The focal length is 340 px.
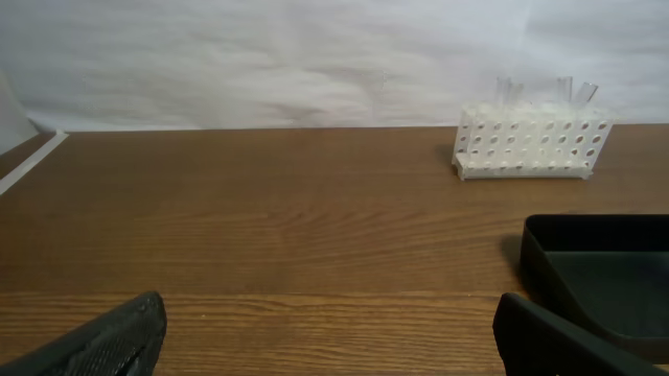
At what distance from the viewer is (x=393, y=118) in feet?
2.03

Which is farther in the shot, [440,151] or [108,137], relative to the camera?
[108,137]

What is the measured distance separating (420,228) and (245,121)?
0.40m

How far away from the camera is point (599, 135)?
43.8 cm

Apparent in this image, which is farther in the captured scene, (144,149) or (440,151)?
(144,149)

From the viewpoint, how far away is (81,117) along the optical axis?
2.112ft

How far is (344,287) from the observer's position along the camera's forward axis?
12.68 inches

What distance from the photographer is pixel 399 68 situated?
56.9cm

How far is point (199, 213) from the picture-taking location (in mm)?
427

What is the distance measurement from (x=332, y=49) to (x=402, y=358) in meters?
0.47

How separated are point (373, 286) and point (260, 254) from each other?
124mm

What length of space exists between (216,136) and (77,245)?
0.30 metres

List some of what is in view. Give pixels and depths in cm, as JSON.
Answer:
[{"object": "white wall", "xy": [262, 52], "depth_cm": 56.5}, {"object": "rack", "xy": [532, 144], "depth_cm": 45.0}]

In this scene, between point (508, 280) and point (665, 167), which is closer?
point (508, 280)

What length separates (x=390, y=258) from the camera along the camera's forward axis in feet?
1.16

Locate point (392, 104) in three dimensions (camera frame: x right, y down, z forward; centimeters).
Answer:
(11.7, -15.0, 60.5)

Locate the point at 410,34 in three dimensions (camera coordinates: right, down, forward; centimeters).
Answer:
(13.3, -24.7, 54.0)

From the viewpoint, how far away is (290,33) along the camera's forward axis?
1.796 ft
